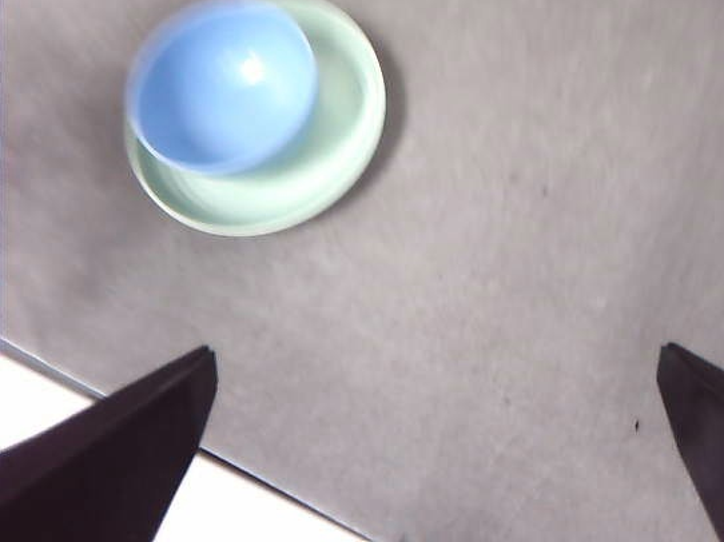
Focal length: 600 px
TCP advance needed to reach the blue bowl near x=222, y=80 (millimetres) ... 378
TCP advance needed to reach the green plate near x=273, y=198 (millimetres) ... 321
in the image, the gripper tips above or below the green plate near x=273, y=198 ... below
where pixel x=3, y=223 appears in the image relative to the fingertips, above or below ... above
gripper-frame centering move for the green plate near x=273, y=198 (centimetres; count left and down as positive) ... [12, 8]
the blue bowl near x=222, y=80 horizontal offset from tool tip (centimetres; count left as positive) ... 17
